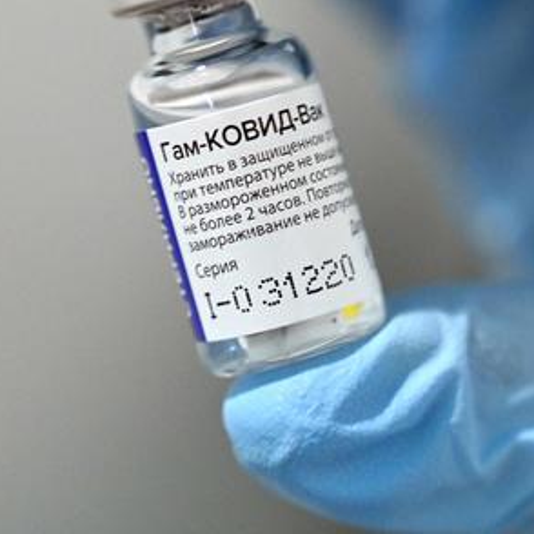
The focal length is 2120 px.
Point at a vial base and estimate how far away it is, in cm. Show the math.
Location: (291, 340)
Opposite edges: (204, 364), (384, 315)
Size in pixels = sqrt((384 - 204)**2 + (364 - 315)**2) = 187 px
True size ~ 1.5 cm
Depth = focal length * true size / size in pixels = 2120 * 1.5 / 187 = 17.0 cm
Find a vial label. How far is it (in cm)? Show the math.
Location: (260, 215)
Opposite edges: (220, 111), (302, 320)
Size in pixels = sqrt((302 - 220)**2 + (320 - 111)**2) = 225 px
True size ~ 1.7 cm
Depth = focal length * true size / size in pixels = 2120 * 1.7 / 225 = 16.0 cm
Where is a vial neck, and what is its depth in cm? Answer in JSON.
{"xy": [202, 26], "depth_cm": 16.8}
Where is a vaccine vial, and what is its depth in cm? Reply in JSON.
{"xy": [238, 144], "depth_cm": 16.1}
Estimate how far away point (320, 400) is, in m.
0.17
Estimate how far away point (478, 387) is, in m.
0.17
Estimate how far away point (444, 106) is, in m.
0.24
